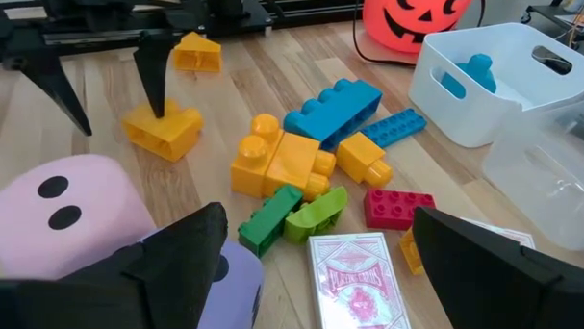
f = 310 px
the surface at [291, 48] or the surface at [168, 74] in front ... The surface at [168, 74]
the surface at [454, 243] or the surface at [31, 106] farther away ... The surface at [31, 106]
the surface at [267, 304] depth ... 242 millimetres
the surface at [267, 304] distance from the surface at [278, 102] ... 248 millimetres
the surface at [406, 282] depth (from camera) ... 265 millimetres
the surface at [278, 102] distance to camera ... 404 millimetres
